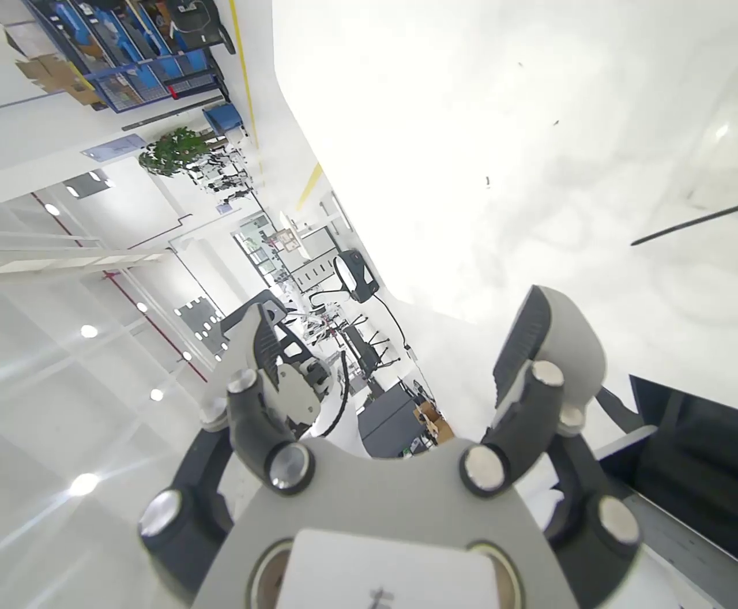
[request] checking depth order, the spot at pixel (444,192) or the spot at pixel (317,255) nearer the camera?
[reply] The spot at pixel (444,192)
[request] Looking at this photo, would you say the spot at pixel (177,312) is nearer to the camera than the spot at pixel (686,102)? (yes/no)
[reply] No
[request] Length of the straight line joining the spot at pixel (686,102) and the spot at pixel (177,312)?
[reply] 8.03 metres
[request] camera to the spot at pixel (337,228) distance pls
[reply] 3.31 metres
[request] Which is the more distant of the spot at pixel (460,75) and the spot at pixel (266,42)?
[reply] The spot at pixel (266,42)
